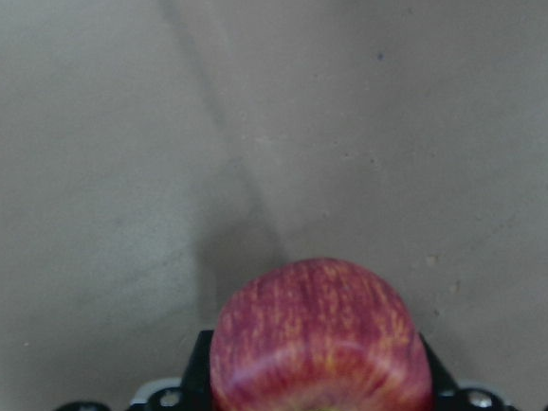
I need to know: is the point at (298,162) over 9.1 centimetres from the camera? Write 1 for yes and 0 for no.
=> 1
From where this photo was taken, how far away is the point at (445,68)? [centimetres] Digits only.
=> 15.2
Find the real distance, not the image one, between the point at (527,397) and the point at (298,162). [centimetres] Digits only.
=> 13.1
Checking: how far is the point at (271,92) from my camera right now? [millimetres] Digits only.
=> 152
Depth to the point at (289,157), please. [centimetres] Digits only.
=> 15.6
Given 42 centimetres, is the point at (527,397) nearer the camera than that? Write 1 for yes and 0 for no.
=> 1
